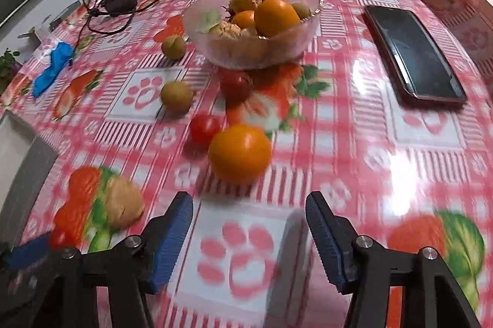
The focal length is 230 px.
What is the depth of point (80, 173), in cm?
16.5
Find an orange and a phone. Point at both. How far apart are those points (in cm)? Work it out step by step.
Orange: at (241, 150), depth ≈ 12.0 cm
Phone: at (411, 53), depth ≈ 17.1 cm
Difference in the image plane ≈ 17.9 cm
Depth difference = 17.1 − 12.0 = 5.1 cm
Straight-line distance = √(difference in the image plane² + depth difference²) = √(17.9² + 5.1²) = 18.6 cm
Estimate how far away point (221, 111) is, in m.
0.176
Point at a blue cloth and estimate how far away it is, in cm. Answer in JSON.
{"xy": [60, 56], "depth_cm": 28.0}
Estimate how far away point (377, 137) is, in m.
0.143
